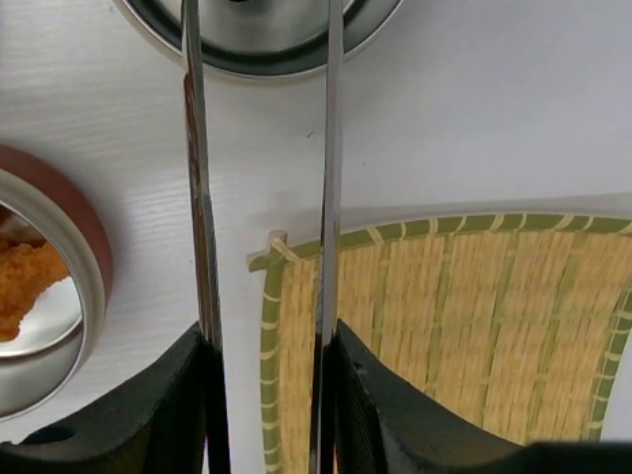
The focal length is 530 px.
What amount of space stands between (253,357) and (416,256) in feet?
0.34

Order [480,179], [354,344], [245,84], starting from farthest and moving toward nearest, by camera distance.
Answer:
[480,179], [245,84], [354,344]

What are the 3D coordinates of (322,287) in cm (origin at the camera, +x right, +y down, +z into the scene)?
(0.3, 2.5, 26.4)

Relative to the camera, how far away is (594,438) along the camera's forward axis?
1.112ft

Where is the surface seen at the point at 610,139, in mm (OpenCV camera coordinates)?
(146, -48, 274)

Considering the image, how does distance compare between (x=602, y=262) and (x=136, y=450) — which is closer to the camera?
(x=136, y=450)

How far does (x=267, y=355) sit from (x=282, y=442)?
2.49 inches

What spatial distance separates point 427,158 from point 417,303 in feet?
0.25

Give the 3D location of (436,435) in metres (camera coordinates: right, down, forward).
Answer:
(0.017, 0.028, 0.074)

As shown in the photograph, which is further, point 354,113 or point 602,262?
point 602,262

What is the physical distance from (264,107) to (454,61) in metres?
0.09

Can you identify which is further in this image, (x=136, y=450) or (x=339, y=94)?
(x=339, y=94)

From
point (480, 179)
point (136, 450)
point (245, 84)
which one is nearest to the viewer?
point (136, 450)

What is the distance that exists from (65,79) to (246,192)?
91 millimetres

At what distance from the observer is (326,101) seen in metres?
0.24

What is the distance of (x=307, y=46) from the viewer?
22.8 cm

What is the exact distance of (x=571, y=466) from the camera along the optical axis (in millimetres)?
35

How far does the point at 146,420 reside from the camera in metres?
0.08

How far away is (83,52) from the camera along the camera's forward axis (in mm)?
216

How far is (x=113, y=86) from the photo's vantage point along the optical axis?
0.22 metres

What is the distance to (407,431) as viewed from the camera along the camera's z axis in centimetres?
7.6

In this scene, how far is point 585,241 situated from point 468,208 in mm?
63

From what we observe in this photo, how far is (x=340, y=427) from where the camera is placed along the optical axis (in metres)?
0.12
